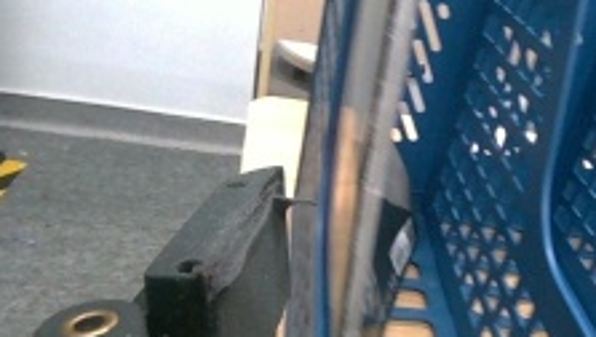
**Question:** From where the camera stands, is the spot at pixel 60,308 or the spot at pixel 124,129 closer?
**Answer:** spot at pixel 60,308

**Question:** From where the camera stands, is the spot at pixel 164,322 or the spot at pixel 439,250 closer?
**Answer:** spot at pixel 164,322

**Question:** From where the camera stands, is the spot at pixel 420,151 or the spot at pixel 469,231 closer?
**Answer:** spot at pixel 469,231

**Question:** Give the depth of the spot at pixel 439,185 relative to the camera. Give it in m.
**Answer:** 0.347

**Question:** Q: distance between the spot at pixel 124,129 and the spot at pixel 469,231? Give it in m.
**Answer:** 1.462

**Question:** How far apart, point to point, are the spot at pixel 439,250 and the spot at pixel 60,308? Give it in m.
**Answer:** 0.923

